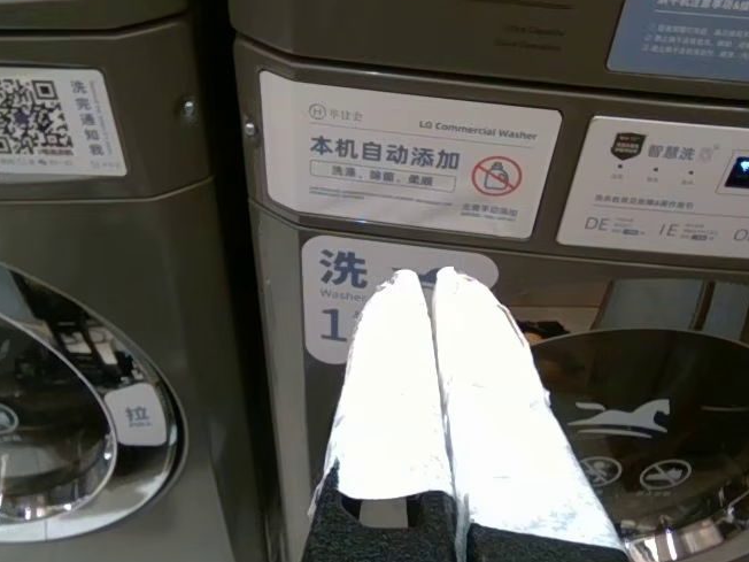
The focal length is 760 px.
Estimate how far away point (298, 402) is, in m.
0.736
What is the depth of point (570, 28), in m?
0.417
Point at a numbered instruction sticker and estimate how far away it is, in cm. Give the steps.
Pixel: (381, 156)
Edges: (265, 139), (545, 177)
Apparent size = sqrt((545 - 265)^2 + (177 - 139)^2) = 283 px
Real size ≈ 18.9 cm
Depth = focal length * real size / apparent size = 760 * 18.9 / 283 = 50.8 cm
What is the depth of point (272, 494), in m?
1.009
